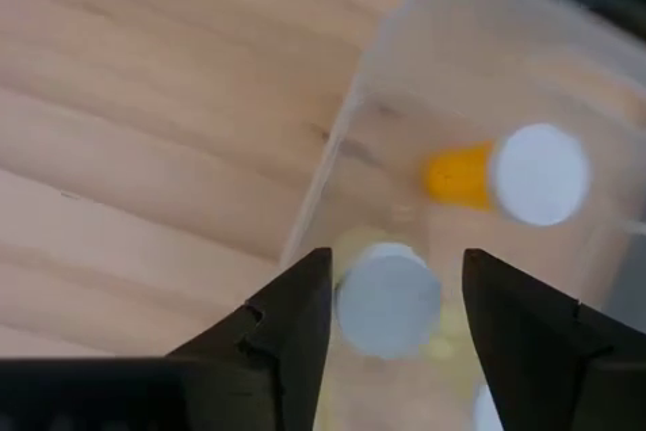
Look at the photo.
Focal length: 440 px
Prompt: What's the left/right, up/down, in/out move that gets the jaws onto the white cap near [386, 296]? Answer in a sentence.
Response: The gripper-frame move from the fingertips to the white cap near [386, 296] is 0.5 cm to the left, 0.8 cm down and 0.2 cm back.

